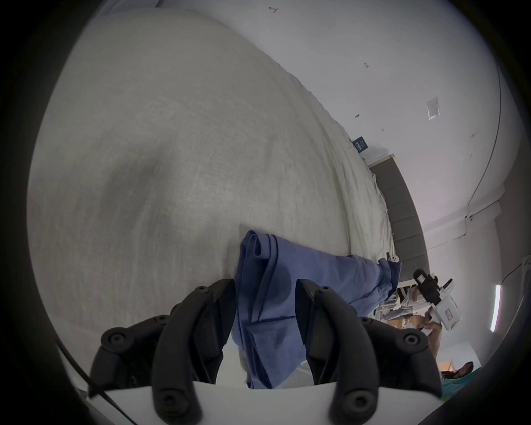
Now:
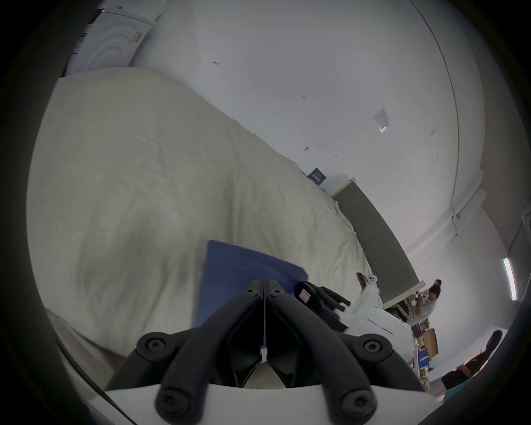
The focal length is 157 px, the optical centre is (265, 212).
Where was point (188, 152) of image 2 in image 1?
[290, 124]
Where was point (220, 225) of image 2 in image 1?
[336, 224]
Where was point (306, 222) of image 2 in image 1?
[365, 203]
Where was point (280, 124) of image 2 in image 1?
[336, 85]
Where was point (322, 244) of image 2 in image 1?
[373, 226]
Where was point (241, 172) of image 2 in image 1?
[328, 149]
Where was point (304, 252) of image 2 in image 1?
[367, 237]
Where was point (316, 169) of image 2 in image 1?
[361, 138]
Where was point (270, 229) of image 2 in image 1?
[354, 219]
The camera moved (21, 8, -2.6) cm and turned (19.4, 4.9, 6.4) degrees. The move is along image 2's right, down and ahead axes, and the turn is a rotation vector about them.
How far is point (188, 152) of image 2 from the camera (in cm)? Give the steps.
Same point in image 1: (290, 124)
Lens distortion: too large to triangulate
Depth ~ 35.8 cm
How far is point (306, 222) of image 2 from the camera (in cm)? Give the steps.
Same point in image 1: (365, 203)
Lens distortion: too large to triangulate
Depth ~ 62.9 cm
